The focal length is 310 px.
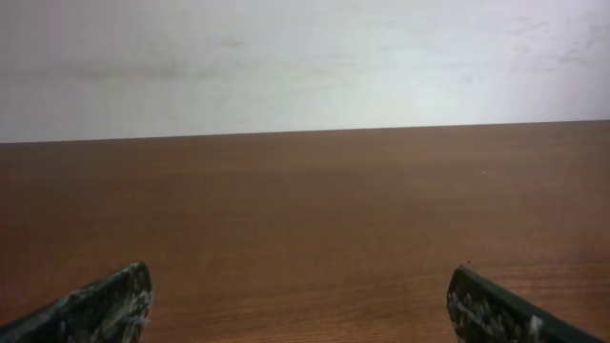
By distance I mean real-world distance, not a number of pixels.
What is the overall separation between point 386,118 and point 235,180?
34.3 centimetres

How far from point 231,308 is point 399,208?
0.24 metres

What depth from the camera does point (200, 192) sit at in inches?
17.34

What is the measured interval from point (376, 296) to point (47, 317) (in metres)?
0.27

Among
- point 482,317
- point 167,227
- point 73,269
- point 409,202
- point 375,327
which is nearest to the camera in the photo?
point 482,317

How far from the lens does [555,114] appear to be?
67.2 centimetres

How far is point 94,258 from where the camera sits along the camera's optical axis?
0.33m

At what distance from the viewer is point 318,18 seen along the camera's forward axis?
0.53 meters

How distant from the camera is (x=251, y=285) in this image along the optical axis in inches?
11.92

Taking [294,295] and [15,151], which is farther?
[15,151]

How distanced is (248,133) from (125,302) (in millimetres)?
558

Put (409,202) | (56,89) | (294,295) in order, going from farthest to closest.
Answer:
(56,89)
(409,202)
(294,295)

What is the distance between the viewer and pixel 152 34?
52.1 cm

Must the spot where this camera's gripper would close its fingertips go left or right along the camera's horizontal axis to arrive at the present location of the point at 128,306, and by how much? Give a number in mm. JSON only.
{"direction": "left", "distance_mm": 46}

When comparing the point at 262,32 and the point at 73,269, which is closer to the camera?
the point at 73,269

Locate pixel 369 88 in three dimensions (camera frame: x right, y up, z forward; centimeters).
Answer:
(12.4, 16.4, 60.4)

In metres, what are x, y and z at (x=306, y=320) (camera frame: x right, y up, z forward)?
(0.001, -0.130, 0.269)

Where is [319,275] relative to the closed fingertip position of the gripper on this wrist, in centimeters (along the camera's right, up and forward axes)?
(1.5, -7.1, 21.7)

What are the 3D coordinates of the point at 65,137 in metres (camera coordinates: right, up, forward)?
(-0.465, 0.066, 0.592)

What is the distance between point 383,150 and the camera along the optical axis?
0.56 metres

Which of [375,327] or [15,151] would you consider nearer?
[375,327]

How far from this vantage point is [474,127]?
2.135 ft

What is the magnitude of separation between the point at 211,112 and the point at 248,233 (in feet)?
1.05

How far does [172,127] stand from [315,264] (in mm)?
430

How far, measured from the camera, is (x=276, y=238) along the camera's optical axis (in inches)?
14.17

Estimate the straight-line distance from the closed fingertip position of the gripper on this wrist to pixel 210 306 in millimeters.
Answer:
224

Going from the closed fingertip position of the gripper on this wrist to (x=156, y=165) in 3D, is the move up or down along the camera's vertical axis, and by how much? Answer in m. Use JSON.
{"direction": "up", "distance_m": 0.045}
